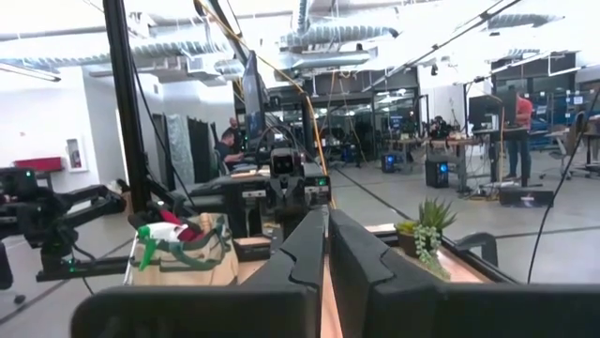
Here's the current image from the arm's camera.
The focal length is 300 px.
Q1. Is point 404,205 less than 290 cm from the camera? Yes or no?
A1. No.

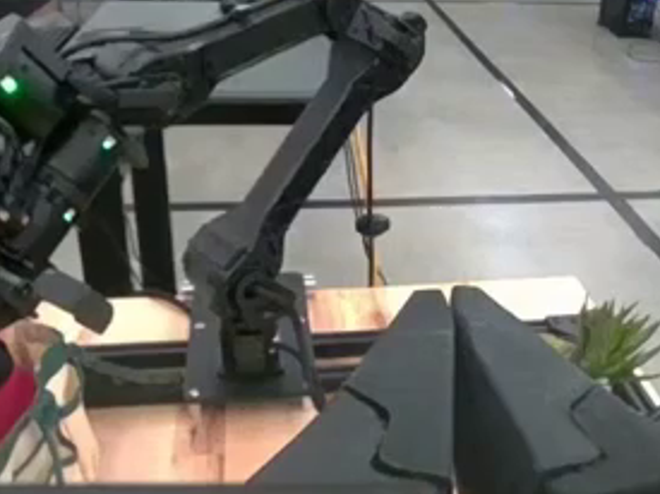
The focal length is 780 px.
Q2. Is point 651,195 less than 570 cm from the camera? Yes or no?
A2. Yes.

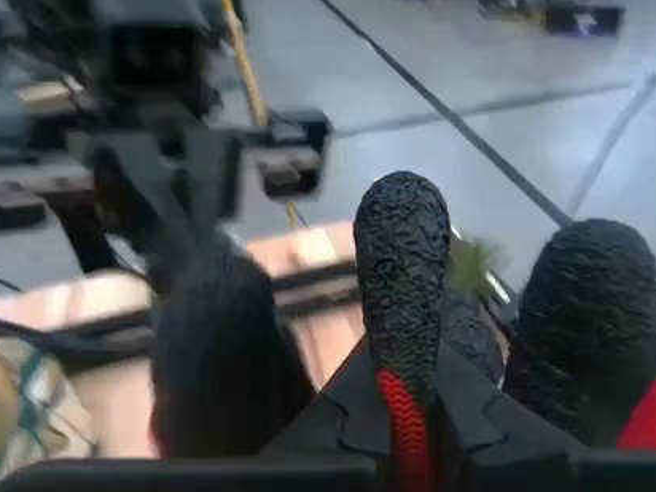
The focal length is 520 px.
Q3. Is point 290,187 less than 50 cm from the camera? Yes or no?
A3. Yes.

